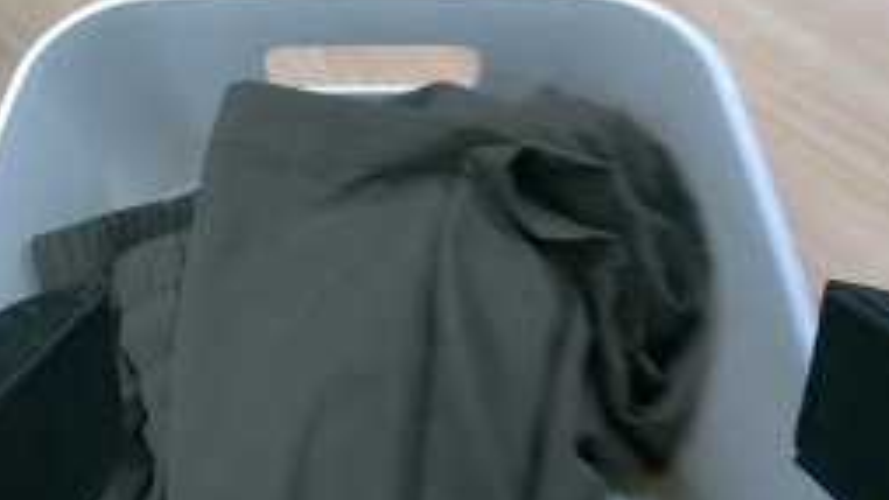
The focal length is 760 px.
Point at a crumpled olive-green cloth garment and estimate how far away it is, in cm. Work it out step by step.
Pixel: (390, 368)
Endpoints: (134, 382), (691, 382)
Size in pixels = 691 − 134 = 557 px
Physical size ≈ 15.3 cm
Depth = focal length × physical size / size in pixels = 760 × 15.3 / 557 = 20.9 cm
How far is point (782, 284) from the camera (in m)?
0.18
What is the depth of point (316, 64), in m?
0.33
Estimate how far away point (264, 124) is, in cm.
21.7
